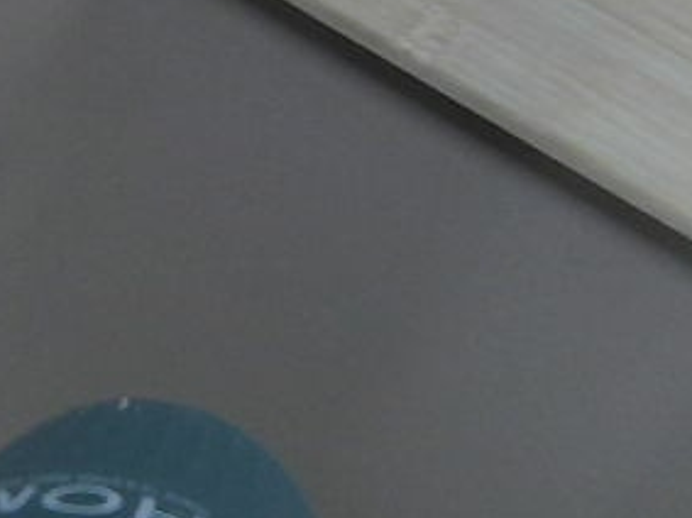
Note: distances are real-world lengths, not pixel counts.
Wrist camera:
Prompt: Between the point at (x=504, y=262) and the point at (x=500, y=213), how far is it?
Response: 0.015 m

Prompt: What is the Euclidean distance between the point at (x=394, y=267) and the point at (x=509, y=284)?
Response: 0.034 m

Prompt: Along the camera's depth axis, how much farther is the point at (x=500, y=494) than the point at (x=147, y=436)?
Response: 0.140 m

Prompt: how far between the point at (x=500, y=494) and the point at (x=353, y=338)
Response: 0.061 m

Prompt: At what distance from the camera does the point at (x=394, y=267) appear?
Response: 0.342 m

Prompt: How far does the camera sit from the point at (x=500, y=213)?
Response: 0.342 m

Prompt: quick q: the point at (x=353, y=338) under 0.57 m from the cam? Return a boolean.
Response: true

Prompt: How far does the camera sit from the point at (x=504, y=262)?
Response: 0.341 m

